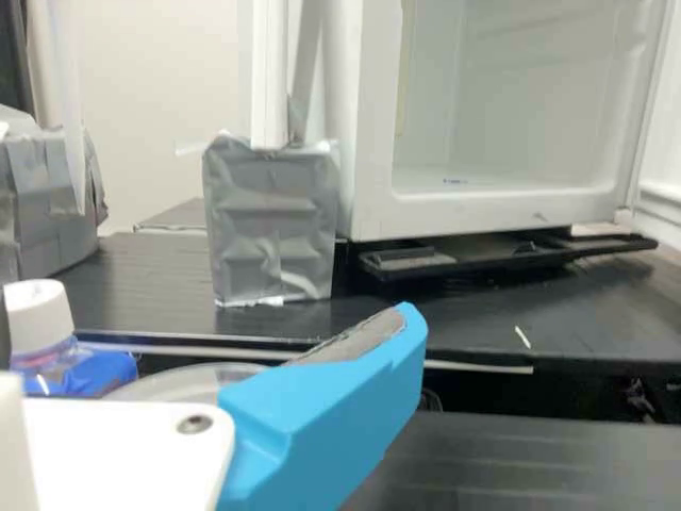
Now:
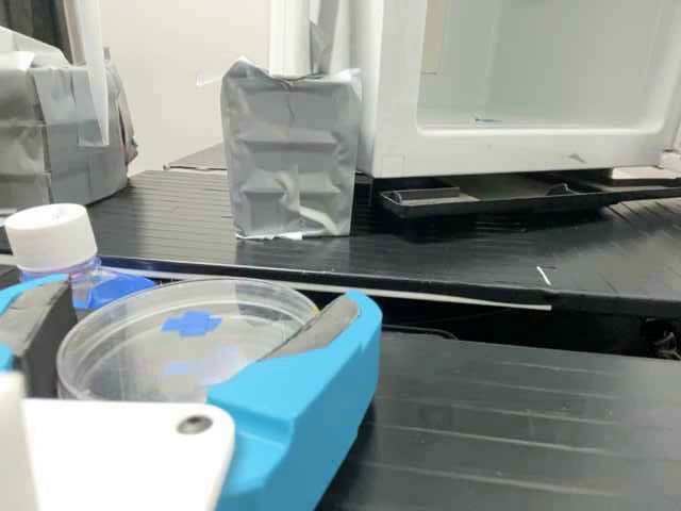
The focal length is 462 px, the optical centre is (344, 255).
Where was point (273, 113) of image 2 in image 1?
[254, 182]
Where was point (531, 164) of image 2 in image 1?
[499, 224]
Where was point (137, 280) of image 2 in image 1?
[115, 357]
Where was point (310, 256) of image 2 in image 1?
[292, 322]
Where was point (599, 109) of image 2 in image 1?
[555, 169]
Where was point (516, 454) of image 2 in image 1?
out of view
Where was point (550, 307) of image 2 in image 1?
[532, 369]
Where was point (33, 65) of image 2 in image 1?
[7, 135]
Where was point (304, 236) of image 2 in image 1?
[285, 301]
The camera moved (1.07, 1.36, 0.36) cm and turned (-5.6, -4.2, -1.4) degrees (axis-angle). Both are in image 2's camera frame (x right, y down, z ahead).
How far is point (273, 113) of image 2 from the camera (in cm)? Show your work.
In image 1: (254, 182)
Lens distortion: small
Without the rotation = (254, 182) rotated by (5.6, 4.2, 1.4) degrees = (290, 134)
Disparity in y = 134 - 113 = 21 px
Pixels from centre = 134 - 255 = -121 px
Depth = (focal length * move down - pixels from centre * move ahead) / disparity = (462 * 1.36 - (-121) * 0.36) / 21 = (628.32 - (-43.56)) / 21 = 671.88 / 21 = 32.0 cm
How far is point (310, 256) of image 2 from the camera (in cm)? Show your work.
In image 1: (292, 322)
Lens distortion: small
Without the rotation = (292, 322) rotated by (5.6, 4.2, 1.4) degrees = (325, 275)
Disparity in y = 275 - 256 = 19 px
Pixels from centre = 275 - 255 = 20 px
Depth = (focal length * move down - pixels from centre * move ahead) / disparity = (462 * 1.36 - 20 * 0.36) / 19 = (628.32 - 7.2) / 19 = 621.12 / 19 = 32.7 cm
